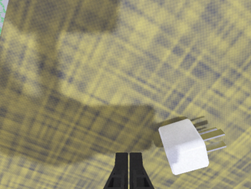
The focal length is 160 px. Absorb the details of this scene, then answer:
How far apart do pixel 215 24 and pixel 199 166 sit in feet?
0.344

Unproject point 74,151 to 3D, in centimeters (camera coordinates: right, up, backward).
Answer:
(-5.0, -5.7, -16.2)

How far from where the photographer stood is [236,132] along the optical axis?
0.154 meters

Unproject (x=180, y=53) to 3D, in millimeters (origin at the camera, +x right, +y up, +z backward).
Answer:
(42, 31, -124)

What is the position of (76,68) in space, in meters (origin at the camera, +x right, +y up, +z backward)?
(-0.037, 0.020, -0.128)

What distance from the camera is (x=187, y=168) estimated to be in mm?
124

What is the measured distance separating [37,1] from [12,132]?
0.372 feet

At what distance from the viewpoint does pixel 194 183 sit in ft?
0.603

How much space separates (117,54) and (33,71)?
0.217ft

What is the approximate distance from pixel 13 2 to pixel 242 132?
21.4 centimetres

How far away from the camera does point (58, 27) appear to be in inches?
4.57

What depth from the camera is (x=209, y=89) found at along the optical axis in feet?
0.447

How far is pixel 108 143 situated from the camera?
0.159m

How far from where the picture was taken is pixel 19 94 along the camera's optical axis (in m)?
0.137

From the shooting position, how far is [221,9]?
0.112 meters

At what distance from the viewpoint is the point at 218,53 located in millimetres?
124

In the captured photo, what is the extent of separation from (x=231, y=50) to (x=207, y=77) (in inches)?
0.99

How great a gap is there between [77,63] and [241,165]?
0.196m
